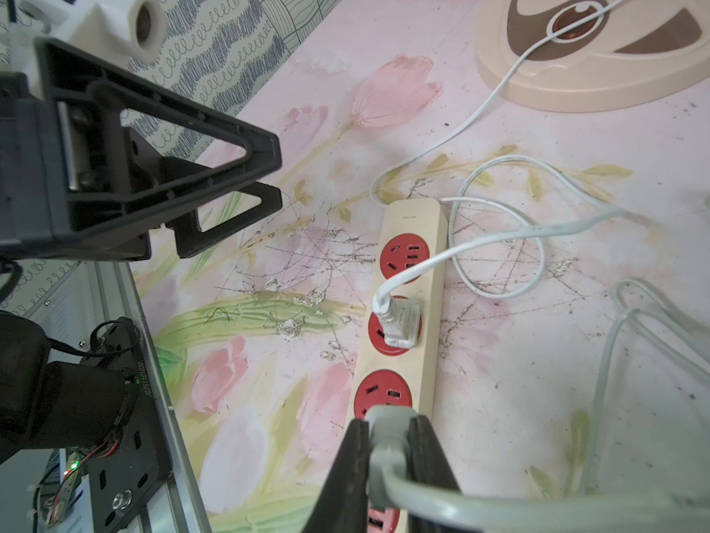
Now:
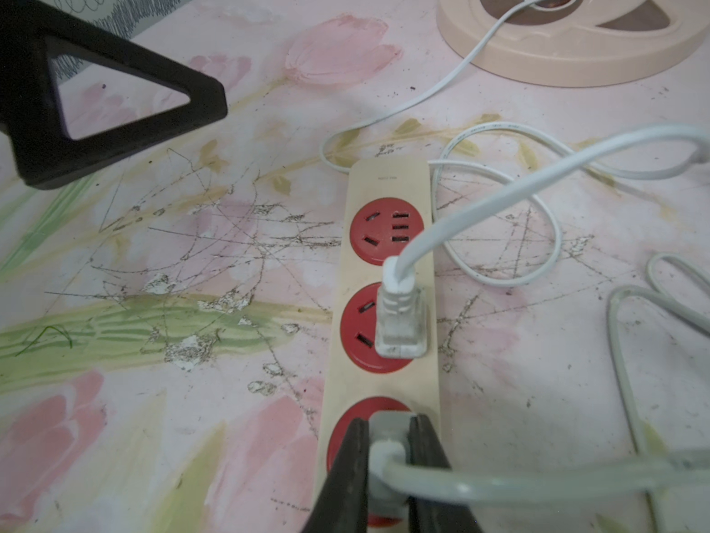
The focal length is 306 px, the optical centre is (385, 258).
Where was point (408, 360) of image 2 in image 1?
[406, 349]
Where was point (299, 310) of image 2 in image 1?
[352, 307]
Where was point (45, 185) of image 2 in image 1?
[217, 240]
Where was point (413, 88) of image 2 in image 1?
[447, 125]
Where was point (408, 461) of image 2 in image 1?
on the gripper
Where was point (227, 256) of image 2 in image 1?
[310, 267]
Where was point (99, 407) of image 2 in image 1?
[244, 357]
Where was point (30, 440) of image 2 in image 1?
[214, 371]
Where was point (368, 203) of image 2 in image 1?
[394, 237]
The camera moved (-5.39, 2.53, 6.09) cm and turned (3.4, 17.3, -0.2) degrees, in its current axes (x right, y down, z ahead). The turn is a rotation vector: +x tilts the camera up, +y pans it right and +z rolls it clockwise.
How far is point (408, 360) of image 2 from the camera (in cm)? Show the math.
Same point in image 1: (406, 349)
Lens distortion: small
With the camera's turn undone = (406, 349) rotated by (-3.4, -17.3, 0.2) degrees = (311, 372)
Parallax in x = 311 - 408 = -97 px
Pixels from centre = 311 - 385 = -74 px
Depth = (focal length * move right - pixels from centre * move ahead) / parallax = (306 * (-5.39) - (-74) * 6.09) / (-97) = (-1649.34 - (-450.66)) / (-97) = -1198.68 / (-97) = 12.4 cm
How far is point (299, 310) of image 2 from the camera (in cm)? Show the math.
Same point in image 1: (352, 307)
Lens distortion: small
With the camera's turn undone = (352, 307) rotated by (-3.4, -17.3, 0.2) degrees = (251, 331)
Parallax in x = 251 - 299 = -48 px
Pixels from centre = 251 - 385 = -134 px
Depth = (focal length * move right - pixels from centre * move ahead) / parallax = (306 * (-5.39) - (-134) * 6.09) / (-48) = (-1649.34 - (-816.06)) / (-48) = -833.28 / (-48) = 17.4 cm
